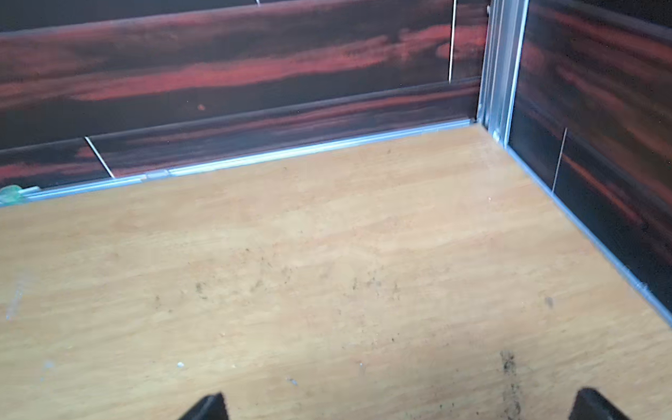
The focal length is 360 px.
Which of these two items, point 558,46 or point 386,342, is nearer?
point 386,342

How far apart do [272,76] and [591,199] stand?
373 mm

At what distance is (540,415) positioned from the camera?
0.638ft

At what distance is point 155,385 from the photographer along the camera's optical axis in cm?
25.6

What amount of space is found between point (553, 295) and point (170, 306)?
29.7 centimetres

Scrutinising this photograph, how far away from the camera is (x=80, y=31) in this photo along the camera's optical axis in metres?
0.401

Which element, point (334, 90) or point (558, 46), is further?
point (334, 90)

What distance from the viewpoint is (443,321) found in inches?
9.97

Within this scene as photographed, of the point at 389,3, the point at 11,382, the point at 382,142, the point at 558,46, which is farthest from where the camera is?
the point at 382,142

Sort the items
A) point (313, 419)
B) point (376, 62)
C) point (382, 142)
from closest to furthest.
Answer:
point (313, 419) < point (376, 62) < point (382, 142)

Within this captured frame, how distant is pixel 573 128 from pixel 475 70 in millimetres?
150

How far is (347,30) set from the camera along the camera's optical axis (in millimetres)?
409

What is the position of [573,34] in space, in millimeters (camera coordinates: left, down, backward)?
(-233, -161, -321)

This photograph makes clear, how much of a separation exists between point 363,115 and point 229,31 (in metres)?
0.175

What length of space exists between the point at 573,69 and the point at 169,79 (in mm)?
431

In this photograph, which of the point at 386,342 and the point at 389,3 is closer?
the point at 386,342

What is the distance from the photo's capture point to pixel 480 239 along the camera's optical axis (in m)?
0.309

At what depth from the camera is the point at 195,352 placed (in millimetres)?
269

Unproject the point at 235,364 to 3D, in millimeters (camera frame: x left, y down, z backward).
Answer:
(65, 97, -257)

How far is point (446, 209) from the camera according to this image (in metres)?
0.348

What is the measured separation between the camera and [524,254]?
28.8 cm

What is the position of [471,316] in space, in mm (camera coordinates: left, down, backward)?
(-100, 72, -252)

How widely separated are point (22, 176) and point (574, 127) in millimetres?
640
